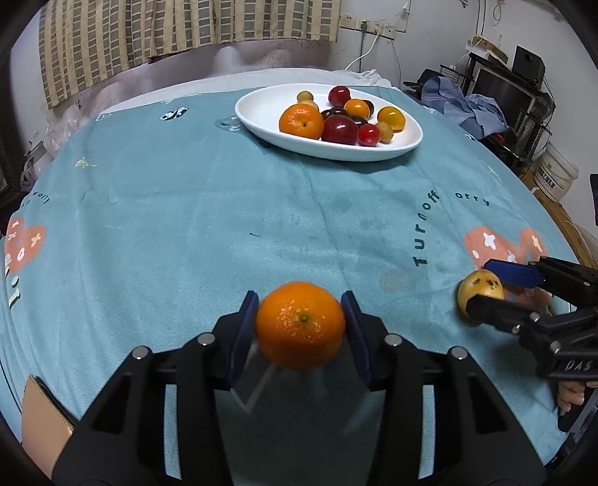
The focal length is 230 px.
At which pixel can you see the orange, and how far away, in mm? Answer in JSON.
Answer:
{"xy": [300, 324], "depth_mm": 94}

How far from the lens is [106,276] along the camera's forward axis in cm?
12.7

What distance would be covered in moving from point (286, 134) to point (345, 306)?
16.4cm

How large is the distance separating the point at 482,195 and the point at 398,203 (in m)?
0.140

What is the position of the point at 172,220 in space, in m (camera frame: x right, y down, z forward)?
(-0.106, -0.015, 0.173)

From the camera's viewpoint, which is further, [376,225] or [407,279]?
[376,225]

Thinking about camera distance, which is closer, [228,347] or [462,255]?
[228,347]

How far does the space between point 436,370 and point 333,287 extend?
0.088 m

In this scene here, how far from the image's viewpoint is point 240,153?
0.232 metres

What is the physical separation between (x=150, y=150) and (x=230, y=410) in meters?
0.305

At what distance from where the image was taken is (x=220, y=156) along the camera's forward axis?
23.1 centimetres

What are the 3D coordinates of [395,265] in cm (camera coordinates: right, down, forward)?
(7.1, 2.1, 15.7)

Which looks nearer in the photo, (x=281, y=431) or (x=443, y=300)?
(x=281, y=431)

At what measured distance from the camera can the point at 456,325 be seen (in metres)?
0.125

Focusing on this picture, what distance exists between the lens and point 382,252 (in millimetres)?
164

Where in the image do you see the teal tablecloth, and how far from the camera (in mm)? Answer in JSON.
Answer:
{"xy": [186, 208], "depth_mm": 181}

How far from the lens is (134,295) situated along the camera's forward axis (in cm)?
12.7

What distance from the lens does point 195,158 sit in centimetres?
22.9

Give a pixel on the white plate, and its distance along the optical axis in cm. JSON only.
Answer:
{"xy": [261, 116], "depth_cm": 28.9}

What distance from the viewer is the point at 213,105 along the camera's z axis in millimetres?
336
